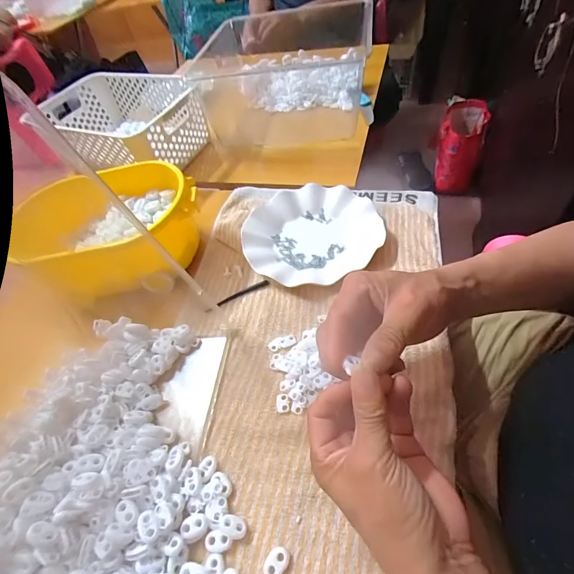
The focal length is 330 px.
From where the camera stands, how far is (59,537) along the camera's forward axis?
0.258 m

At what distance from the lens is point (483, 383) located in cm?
38.4

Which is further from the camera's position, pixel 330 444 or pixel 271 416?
pixel 271 416

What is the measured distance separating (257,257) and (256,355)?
0.440 ft

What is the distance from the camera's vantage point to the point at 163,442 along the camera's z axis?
12.53 inches

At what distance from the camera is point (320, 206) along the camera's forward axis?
0.490 metres

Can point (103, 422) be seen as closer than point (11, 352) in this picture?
Yes

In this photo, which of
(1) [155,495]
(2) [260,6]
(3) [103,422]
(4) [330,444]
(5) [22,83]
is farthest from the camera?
(5) [22,83]

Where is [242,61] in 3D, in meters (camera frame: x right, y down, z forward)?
(-0.120, -0.613, 0.906)

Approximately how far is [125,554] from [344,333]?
0.247 metres

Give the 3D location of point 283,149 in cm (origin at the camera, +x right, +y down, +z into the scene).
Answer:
(-0.6, -26.0, 62.9)

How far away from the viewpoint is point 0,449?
0.933ft

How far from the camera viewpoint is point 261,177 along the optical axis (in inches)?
23.78

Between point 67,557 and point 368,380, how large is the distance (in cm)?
26.7

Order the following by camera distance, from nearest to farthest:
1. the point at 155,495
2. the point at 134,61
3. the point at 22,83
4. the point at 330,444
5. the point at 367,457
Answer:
the point at 367,457 → the point at 330,444 → the point at 155,495 → the point at 22,83 → the point at 134,61

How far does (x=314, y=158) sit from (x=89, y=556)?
59.6cm

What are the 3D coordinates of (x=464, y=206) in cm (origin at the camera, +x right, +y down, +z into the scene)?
(66.9, -30.4, 125.8)

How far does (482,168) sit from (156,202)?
1.113 metres

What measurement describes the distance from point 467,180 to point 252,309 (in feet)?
3.612

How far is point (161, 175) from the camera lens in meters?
0.477

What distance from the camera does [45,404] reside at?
0.314 meters

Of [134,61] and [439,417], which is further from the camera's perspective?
[134,61]

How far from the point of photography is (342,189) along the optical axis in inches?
19.31
